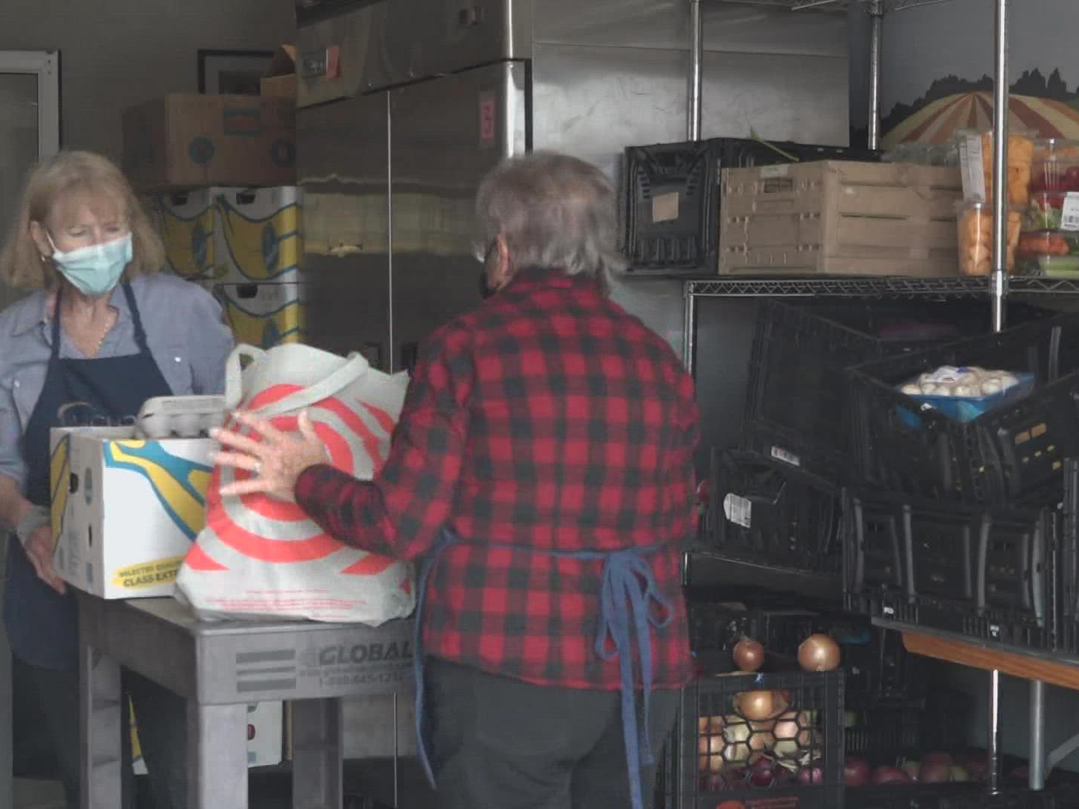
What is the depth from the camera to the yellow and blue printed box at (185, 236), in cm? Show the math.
Edge pixels: (201, 189), (201, 283)
Real size across the line of sight ≈ 32.2 cm
Apparent size = 283 − 189 = 94 px
Focal length ≈ 1850 px
Distance = focal length × real size ÷ apparent size = 1850 × 32.2 ÷ 94 = 633.7 cm
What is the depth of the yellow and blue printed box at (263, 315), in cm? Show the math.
Edge pixels: (212, 294), (300, 294)
Real size across the line of sight ≈ 28.2 cm
Apparent size = 300 − 212 = 88 px
Distance = focal length × real size ÷ apparent size = 1850 × 28.2 ÷ 88 = 592.8 cm
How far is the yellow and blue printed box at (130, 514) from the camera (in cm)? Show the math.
Edge pixels: (128, 427), (128, 599)
Real size across the line of sight ≈ 26.9 cm
Apparent size = 599 − 427 = 172 px
Distance = focal length × real size ÷ apparent size = 1850 × 26.9 ÷ 172 = 289.3 cm
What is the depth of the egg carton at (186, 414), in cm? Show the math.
Edge pixels: (136, 418), (226, 415)
Real size across the line of sight ≈ 14.9 cm
Apparent size = √((226 − 136)² + (418 − 415)²) = 90 px
Distance = focal length × real size ÷ apparent size = 1850 × 14.9 ÷ 90 = 306.3 cm
